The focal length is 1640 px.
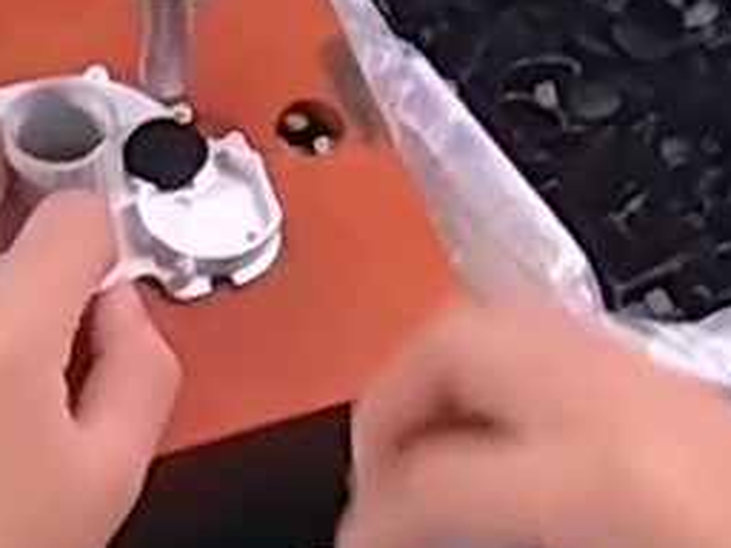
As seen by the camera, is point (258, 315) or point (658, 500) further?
point (258, 315)

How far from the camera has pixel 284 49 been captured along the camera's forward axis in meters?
0.425

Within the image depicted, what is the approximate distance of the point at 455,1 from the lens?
489 millimetres

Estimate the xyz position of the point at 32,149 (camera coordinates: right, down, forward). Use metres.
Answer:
(-0.078, -0.029, 0.379)

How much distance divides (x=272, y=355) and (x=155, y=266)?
0.114 ft

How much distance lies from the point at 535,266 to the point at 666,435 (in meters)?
0.118

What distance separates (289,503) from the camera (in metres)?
0.400

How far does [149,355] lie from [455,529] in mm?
85

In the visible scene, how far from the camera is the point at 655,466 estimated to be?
0.294 metres

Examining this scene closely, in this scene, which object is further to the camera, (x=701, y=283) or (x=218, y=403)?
(x=701, y=283)

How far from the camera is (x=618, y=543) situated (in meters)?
0.291

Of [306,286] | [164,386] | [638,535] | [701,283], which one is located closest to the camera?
[638,535]

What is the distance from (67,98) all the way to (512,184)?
0.118 metres

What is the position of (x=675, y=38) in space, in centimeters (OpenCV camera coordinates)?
(9.5, -7.2, 50.3)

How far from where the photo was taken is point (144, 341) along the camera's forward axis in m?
0.355

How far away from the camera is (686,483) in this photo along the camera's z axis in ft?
0.963

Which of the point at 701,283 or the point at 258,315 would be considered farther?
the point at 701,283

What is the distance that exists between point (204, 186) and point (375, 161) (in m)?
0.044

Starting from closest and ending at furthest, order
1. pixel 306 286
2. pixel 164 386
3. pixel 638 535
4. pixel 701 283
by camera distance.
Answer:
pixel 638 535
pixel 164 386
pixel 306 286
pixel 701 283

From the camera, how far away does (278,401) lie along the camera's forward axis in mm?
373

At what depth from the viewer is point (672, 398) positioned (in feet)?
1.016

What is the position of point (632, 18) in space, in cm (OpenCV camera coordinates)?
(8.1, -7.8, 49.9)

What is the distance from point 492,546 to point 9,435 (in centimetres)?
9.7
